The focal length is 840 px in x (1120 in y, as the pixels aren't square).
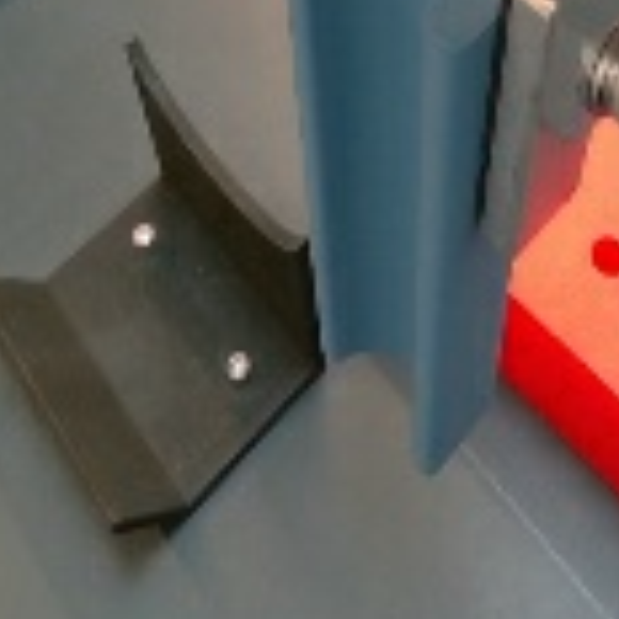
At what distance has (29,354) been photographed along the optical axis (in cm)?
36.4

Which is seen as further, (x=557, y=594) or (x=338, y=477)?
(x=338, y=477)

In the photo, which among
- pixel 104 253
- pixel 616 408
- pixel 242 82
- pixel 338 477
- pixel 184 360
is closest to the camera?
pixel 616 408

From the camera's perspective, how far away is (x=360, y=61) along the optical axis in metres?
0.153

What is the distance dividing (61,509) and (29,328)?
0.201ft

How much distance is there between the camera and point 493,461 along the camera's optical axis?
0.356 metres

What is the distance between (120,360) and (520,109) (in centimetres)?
29.6

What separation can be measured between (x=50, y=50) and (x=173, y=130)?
0.150 m

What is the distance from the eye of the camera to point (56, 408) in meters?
0.350

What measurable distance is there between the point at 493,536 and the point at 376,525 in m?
0.049

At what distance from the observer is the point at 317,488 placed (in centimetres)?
35.9

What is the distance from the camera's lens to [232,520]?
0.357 m

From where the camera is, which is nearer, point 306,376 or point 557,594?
point 557,594

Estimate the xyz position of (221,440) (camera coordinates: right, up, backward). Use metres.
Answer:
(-0.037, -0.042, -0.366)

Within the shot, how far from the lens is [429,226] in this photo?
13.8 centimetres

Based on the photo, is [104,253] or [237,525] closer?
[237,525]

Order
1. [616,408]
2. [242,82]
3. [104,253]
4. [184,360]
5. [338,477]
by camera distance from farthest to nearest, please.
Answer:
[242,82] > [104,253] > [184,360] > [338,477] > [616,408]

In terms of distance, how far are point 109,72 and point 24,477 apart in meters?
0.183

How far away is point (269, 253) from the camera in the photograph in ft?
1.135

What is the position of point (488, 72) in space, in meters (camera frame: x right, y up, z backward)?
(0.026, 0.026, -0.118)

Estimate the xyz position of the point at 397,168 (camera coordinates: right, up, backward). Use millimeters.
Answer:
(18, 22, -171)

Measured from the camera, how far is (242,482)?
0.365 meters
